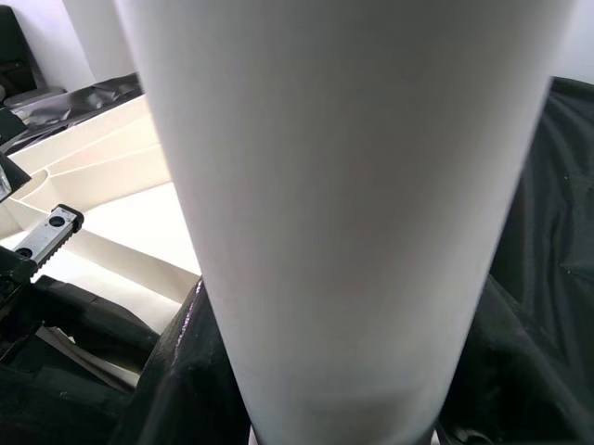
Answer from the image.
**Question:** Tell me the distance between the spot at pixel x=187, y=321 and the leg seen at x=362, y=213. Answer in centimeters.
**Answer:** 3.5 centimeters.

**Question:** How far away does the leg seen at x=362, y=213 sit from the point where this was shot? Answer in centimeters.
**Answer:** 5.3 centimeters.

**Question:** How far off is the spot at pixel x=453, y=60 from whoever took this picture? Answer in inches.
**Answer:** 1.7 inches.

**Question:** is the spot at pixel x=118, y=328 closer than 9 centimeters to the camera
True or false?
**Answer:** False.

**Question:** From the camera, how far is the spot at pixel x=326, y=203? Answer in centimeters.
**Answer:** 5.2 centimeters.

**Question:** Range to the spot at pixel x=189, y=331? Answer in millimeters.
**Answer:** 62 millimeters.

